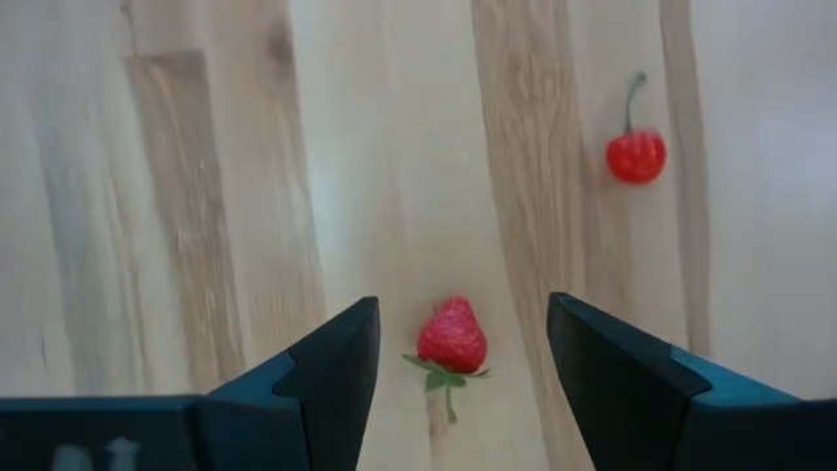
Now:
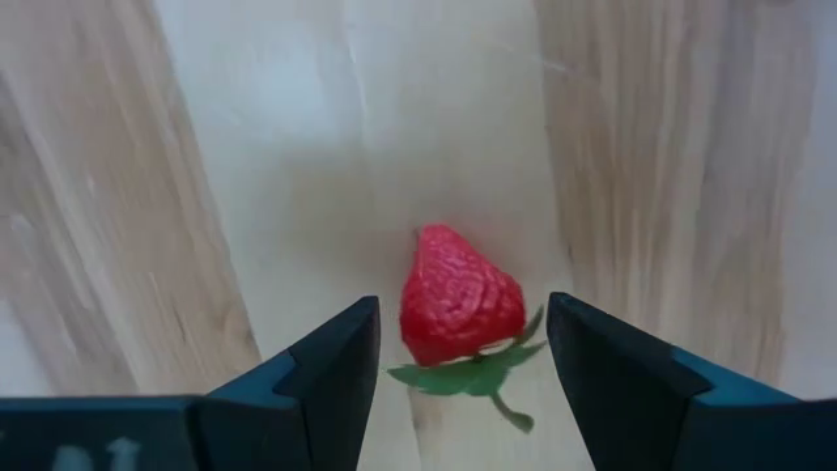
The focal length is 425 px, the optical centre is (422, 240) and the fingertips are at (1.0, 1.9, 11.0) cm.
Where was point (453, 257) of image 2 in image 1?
[453, 312]
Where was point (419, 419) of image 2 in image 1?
[433, 427]
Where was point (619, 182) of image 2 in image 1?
[540, 276]
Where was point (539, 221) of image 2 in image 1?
[500, 298]
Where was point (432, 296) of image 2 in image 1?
[444, 330]
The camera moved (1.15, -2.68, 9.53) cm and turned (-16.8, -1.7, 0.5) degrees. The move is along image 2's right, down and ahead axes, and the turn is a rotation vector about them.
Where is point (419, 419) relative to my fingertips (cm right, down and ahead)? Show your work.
In image 1: (433, 427)
Lens distortion: small
Without the rotation = (433, 427) rotated by (16.8, 1.7, -0.5) degrees = (445, 292)
Parallax in y = 292 - 419 = -127 px
Pixels from centre = 292 - 240 = 52 px
Depth = (focal length * move down - pixels from centre * move ahead) / parallax = (425 * (-2.68) - 52 * 9.53) / (-127) = (-1139 - 495.56) / (-127) = -1634.56 / (-127) = 12.9 cm
Right of the camera = (x - centre x) * depth / focal length = (419 - 422) * 12.9 / 425 = -0.1 cm
Down from the camera = (y - centre y) * depth / focal length = (419 - 240) * 12.9 / 425 = 5.4 cm
Offset = (right, down, depth) - fingertips = (-0.1, 5.4, 12.9) - (1.0, 1.9, 11.0) = (-1.1, 3.5, 1.9) cm
Would closing now pinch that exact spot? no
